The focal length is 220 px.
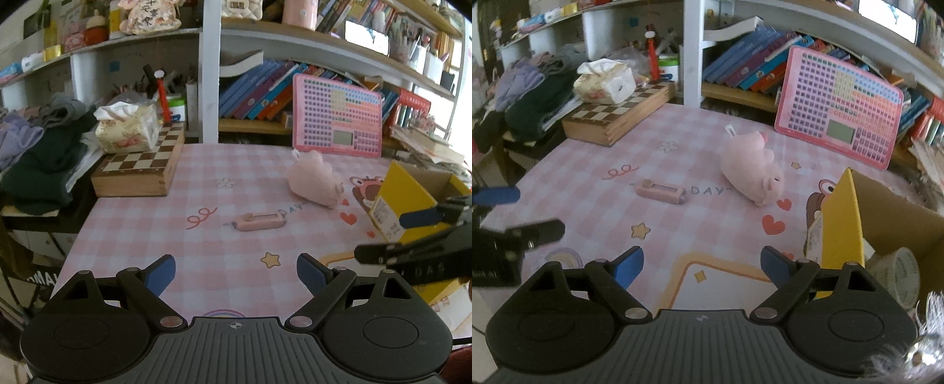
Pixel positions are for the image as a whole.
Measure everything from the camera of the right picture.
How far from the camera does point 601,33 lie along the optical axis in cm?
57.8

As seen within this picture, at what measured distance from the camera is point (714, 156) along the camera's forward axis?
1.292 ft

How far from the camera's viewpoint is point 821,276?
7.8 centimetres

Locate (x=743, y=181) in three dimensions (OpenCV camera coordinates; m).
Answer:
(0.061, -0.022, 0.305)

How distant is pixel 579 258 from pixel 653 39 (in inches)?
21.49

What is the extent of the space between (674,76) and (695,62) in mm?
134

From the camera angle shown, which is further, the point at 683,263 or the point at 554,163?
the point at 554,163

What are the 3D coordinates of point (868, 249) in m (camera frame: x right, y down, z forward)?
(0.228, 0.072, 0.230)

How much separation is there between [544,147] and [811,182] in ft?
1.839

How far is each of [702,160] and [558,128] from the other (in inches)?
13.76

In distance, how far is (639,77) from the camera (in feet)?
1.650

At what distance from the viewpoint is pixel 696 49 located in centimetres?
42.8

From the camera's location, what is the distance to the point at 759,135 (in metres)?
0.301

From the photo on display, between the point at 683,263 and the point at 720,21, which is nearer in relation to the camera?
the point at 683,263

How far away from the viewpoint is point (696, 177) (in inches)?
13.90

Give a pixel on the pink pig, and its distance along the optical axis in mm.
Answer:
(752, 174), 292 mm

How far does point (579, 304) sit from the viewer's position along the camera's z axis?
5.4 cm

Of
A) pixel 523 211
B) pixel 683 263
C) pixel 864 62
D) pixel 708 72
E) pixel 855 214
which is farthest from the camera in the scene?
pixel 708 72
